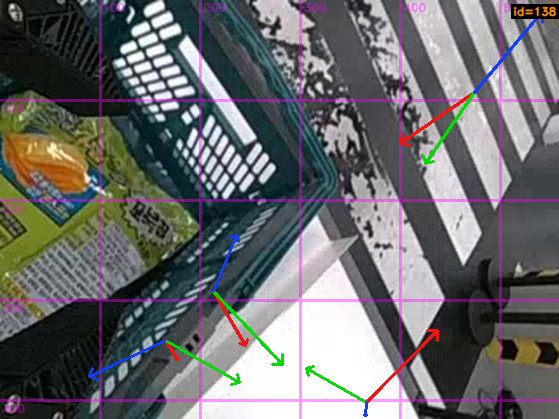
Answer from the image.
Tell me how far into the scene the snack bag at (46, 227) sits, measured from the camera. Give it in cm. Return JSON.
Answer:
{"estimate_cm": 24.8}
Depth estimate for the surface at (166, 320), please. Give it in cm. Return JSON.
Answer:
{"estimate_cm": 22.5}
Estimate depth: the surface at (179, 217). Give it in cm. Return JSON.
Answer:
{"estimate_cm": 32.8}
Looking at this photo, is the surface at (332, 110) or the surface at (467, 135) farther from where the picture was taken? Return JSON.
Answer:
{"estimate": "surface at (467, 135)"}
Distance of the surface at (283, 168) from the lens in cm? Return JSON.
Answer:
{"estimate_cm": 28.6}
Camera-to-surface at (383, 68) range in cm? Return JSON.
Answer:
{"estimate_cm": 216.1}
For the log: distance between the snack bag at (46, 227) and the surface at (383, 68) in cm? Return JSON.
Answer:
{"estimate_cm": 220.6}
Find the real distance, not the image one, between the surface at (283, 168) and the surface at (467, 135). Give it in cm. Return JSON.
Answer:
{"estimate_cm": 283.7}
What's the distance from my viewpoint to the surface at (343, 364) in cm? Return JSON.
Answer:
{"estimate_cm": 46.3}
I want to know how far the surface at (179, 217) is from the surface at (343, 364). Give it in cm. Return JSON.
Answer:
{"estimate_cm": 27.9}
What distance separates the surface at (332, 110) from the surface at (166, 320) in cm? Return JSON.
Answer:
{"estimate_cm": 167.9}
